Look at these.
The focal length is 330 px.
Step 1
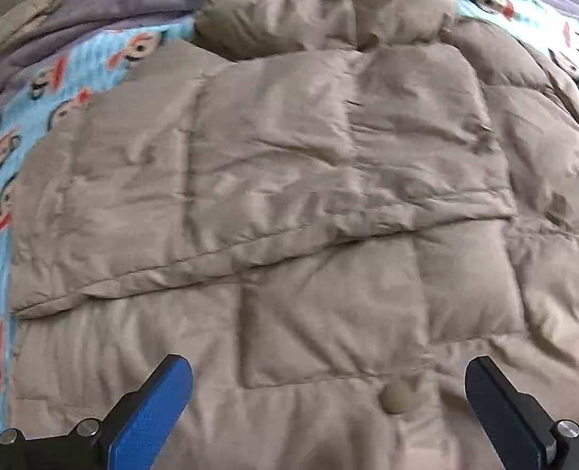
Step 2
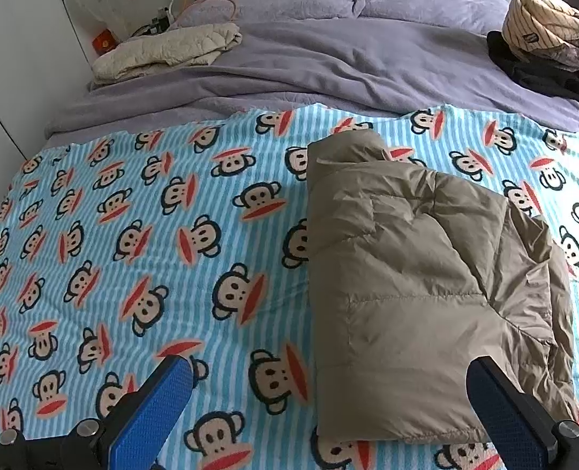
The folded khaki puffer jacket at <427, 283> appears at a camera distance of 28.6 cm.
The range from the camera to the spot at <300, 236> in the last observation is 46.9 cm.
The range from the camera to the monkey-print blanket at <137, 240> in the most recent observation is 50.3 cm.
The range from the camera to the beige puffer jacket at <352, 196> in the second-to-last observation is 16.5 cm.
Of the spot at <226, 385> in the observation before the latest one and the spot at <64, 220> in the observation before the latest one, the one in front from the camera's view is the spot at <226, 385> in the observation before the latest one.
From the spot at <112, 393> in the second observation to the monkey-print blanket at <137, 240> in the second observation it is 24.5 cm.
